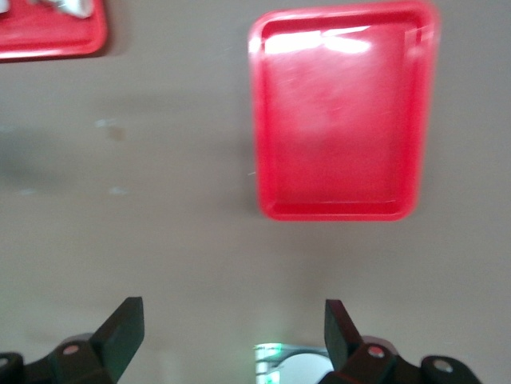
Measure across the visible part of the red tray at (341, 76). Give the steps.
True size ≈ 26.7 cm
Opposite edges: (255, 112), (427, 110)
Size in the image = √((427 − 255)² + (112 − 110)²) = 172 px
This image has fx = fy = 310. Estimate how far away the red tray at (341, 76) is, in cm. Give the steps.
Depth = focal length × true size ÷ size in the image = 310 × 26.7 ÷ 172 = 48.1 cm
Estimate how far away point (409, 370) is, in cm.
10.2
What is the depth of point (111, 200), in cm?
61.6
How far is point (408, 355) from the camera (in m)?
0.65
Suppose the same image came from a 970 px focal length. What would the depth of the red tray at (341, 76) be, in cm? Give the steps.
Depth = focal length × true size ÷ size in the image = 970 × 26.7 ÷ 172 = 150.6 cm
